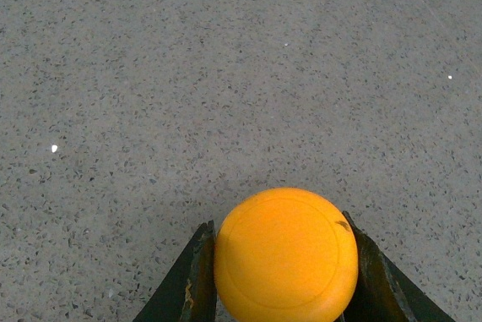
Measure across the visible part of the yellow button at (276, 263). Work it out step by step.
Actual size ≈ 3.4 cm
Edges: (214, 263), (357, 263)
Apparent size = 357 - 214 = 143 px
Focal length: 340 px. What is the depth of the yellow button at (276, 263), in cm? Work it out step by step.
Distance = focal length × actual size / apparent size = 340 × 3.4 / 143 = 8.1 cm
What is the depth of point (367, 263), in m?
0.077
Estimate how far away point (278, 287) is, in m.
0.077
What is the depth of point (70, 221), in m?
0.163
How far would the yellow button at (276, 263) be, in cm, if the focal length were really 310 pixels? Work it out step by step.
Distance = focal length × actual size / apparent size = 310 × 3.4 / 143 = 7.4 cm
